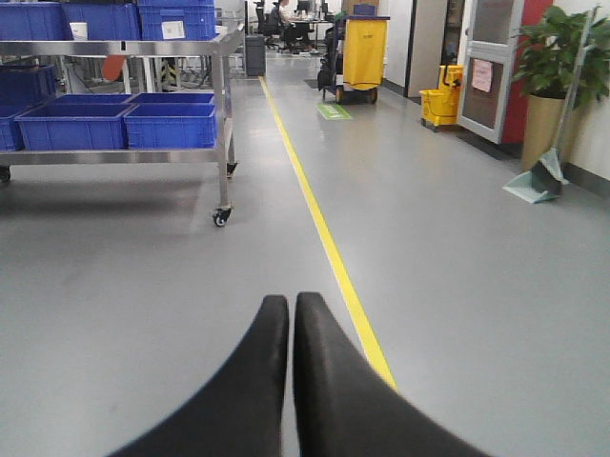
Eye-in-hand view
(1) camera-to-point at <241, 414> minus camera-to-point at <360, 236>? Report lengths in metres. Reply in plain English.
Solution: Approximately -2.23 meters.
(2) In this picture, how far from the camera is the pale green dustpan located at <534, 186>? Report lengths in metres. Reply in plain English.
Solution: It's roughly 2.90 meters from the lens.
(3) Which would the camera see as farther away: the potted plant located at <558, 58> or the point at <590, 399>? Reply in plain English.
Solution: That's the potted plant located at <558, 58>.
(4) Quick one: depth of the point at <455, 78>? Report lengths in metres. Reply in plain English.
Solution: The depth is 4.03 meters.
